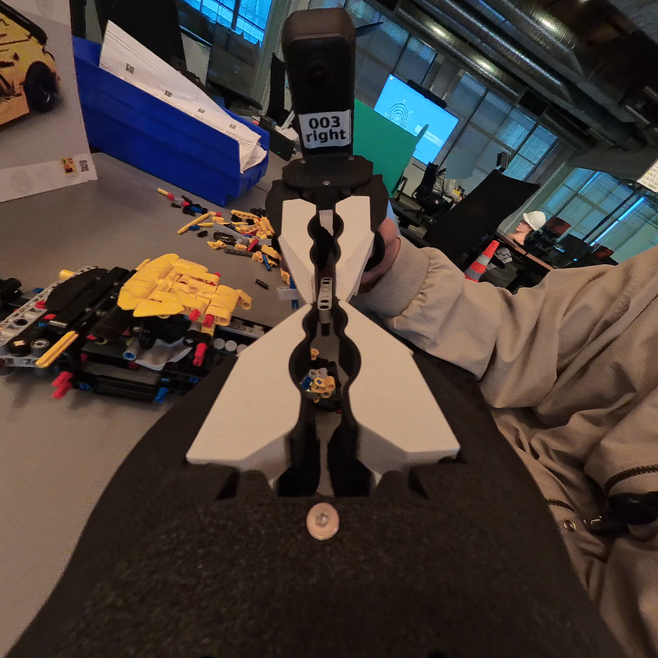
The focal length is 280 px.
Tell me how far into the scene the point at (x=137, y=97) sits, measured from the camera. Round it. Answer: Its depth is about 36 centimeters.
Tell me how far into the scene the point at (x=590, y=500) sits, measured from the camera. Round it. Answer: Its depth is about 31 centimeters.
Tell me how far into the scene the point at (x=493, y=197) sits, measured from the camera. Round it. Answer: Its depth is about 119 centimeters.
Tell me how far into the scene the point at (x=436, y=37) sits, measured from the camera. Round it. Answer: Its depth is about 462 centimeters.
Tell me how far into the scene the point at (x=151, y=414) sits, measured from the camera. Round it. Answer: Its depth is about 18 centimeters.
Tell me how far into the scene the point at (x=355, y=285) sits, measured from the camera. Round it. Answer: Its depth is about 17 centimeters.
